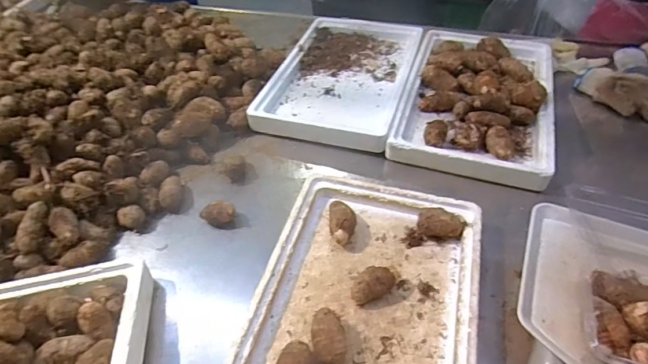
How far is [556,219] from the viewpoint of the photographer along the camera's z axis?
552mm

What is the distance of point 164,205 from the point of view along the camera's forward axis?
0.756 metres

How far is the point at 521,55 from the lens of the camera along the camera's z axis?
109.2 centimetres

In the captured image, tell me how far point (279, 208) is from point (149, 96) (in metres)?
0.410

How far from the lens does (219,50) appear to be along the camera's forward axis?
3.417ft

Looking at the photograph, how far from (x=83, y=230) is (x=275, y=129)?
40.6cm

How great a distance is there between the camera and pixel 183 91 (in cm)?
87.7

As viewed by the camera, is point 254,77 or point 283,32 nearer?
point 254,77

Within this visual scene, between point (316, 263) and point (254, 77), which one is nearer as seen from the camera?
point (316, 263)

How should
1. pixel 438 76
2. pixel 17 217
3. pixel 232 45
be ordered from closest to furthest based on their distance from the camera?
pixel 17 217
pixel 438 76
pixel 232 45

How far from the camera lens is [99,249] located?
692mm

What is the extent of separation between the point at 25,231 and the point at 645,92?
4.142ft

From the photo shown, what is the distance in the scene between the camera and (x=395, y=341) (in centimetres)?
55.6

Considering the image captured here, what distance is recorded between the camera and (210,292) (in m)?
0.650

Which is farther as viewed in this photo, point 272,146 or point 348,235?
point 272,146

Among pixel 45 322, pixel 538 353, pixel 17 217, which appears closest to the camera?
pixel 538 353

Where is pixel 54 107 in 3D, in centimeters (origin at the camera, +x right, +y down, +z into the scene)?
(-53.6, -14.9, 81.5)

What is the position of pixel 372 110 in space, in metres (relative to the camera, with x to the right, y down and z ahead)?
(0.109, -0.160, 0.919)

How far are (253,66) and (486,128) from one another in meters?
0.553

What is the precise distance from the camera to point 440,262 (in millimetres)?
643

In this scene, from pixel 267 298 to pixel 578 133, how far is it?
70.5 centimetres

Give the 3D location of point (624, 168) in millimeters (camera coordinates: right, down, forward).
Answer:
(695, -32, 960)

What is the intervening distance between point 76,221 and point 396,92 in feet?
2.203
